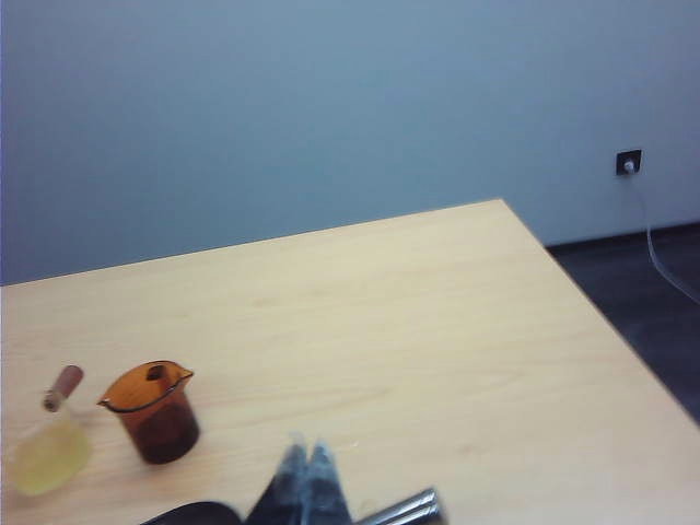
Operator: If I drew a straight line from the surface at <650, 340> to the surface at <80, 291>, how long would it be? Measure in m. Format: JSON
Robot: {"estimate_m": 1.53}
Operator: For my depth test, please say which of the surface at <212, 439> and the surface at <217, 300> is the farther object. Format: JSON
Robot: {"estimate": "surface at <217, 300>"}
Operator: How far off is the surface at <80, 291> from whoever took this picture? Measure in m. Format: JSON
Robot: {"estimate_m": 0.72}
